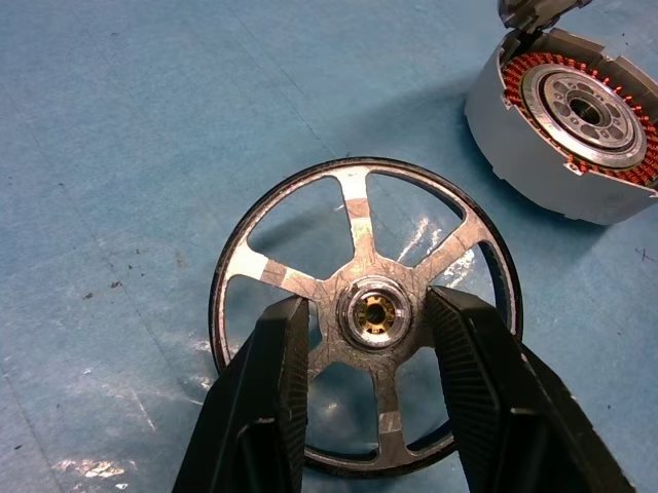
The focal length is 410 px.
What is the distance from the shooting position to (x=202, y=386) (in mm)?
119

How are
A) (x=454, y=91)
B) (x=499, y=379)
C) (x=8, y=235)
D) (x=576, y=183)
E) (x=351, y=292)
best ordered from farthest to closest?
(x=454, y=91)
(x=576, y=183)
(x=8, y=235)
(x=351, y=292)
(x=499, y=379)

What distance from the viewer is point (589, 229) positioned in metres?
0.182

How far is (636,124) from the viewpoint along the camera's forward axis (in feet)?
0.583

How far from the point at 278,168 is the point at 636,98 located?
0.568 feet

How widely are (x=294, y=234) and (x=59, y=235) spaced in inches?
2.94

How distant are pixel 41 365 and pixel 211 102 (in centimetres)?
10.9

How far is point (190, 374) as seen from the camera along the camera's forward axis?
0.120 m

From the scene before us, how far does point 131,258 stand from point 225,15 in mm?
129

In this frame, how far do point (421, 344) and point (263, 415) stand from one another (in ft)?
0.166

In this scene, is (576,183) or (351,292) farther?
(576,183)

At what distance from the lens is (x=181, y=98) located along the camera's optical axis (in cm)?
16.0

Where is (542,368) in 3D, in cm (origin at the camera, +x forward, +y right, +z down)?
(6.6, 3.5, 2.0)

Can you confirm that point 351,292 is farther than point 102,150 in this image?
No

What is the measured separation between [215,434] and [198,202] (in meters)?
0.097

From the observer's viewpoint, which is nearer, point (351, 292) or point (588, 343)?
point (351, 292)

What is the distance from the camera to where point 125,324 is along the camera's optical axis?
0.392 feet

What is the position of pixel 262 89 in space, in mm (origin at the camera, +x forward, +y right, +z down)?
(171, -29, -67)

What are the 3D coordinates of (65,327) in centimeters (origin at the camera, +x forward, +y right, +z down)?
(11.5, -7.6, 2.3)

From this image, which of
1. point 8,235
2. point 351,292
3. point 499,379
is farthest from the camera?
point 8,235

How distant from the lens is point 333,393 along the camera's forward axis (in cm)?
12.5

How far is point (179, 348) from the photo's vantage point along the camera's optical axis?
121 millimetres

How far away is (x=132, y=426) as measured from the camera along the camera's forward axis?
4.34 inches
